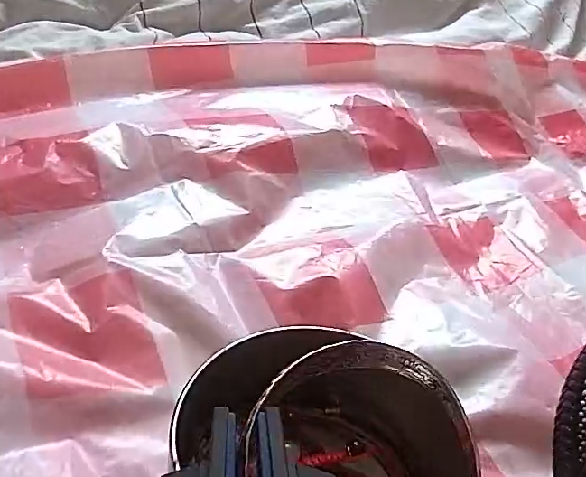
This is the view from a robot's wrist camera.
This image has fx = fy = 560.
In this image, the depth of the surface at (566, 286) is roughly 294 millimeters.
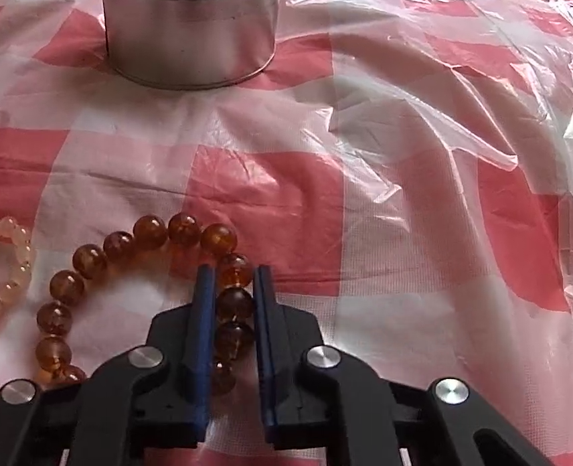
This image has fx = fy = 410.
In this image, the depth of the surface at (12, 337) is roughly 113 millimeters.
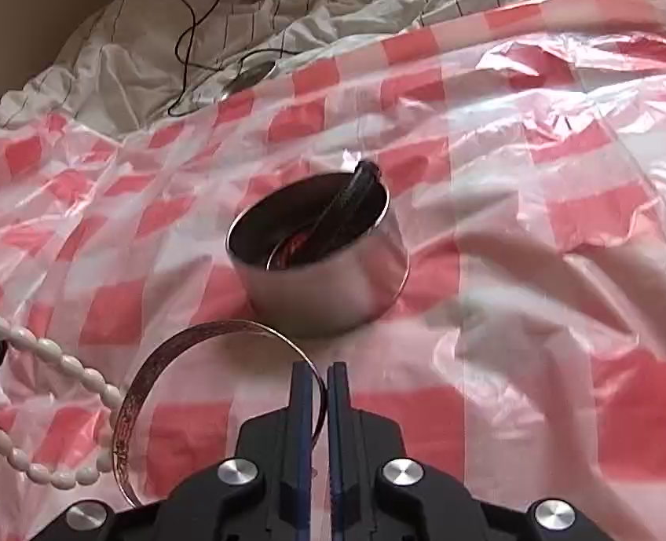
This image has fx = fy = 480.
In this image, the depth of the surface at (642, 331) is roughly 168 millimeters.
